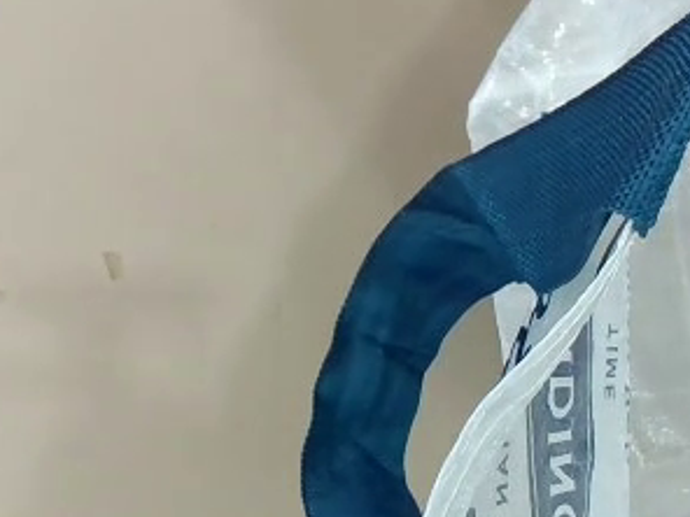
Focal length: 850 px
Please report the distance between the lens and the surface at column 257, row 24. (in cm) 37.9 centimeters
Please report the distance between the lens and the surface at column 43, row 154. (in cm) 36.7 centimeters
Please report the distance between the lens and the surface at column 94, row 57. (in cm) 37.3 centimeters
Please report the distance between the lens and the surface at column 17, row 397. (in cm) 35.7 centimeters
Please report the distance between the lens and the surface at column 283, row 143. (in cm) 37.5 centimeters
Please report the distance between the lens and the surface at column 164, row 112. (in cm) 37.2 centimeters
